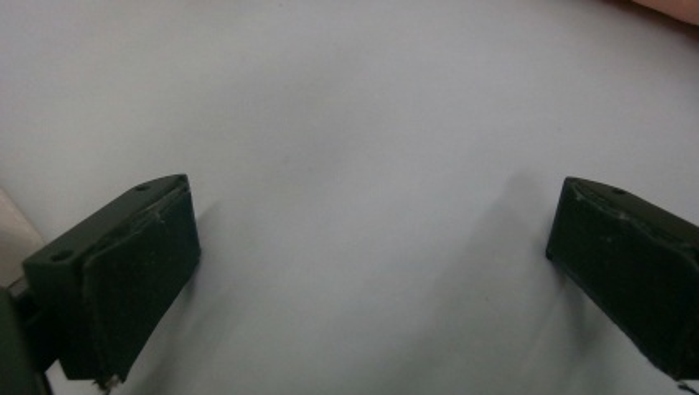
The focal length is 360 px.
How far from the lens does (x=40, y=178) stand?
0.339 feet

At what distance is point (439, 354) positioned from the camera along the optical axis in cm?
8.7

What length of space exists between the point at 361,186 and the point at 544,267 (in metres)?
0.054

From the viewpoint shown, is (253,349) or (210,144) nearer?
(253,349)

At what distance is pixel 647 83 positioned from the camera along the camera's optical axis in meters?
0.121

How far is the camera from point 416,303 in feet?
0.301

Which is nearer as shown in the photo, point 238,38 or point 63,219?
point 63,219

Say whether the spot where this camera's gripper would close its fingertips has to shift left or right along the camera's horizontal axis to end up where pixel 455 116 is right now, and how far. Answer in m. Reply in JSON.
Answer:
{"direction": "right", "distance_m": 0.024}

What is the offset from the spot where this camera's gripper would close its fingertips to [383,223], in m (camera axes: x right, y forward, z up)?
(-0.001, -0.012, -0.005)

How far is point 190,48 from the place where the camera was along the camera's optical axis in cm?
12.3

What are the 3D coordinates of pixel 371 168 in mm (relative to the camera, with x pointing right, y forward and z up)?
(7, 106, 9)

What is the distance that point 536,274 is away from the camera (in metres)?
0.095

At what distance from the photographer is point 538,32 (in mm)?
129

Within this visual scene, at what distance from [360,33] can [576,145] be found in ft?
0.264

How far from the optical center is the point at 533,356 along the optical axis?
87 mm

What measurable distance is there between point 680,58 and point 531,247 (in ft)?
0.316

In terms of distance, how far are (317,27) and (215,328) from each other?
10.4cm

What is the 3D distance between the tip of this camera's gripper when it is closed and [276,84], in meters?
0.052

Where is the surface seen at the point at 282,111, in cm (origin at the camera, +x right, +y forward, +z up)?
(-2.1, 11.4, 2.8)

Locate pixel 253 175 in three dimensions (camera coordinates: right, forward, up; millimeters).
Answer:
(-28, 105, 7)

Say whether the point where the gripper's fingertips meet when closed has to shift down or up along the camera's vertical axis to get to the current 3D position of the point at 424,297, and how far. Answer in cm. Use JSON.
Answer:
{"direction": "down", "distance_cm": 2.4}

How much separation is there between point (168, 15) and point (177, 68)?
0.025 metres

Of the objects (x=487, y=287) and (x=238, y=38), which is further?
(x=238, y=38)

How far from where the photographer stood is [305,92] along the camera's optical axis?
0.116 metres

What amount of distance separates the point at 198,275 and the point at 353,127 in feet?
0.202
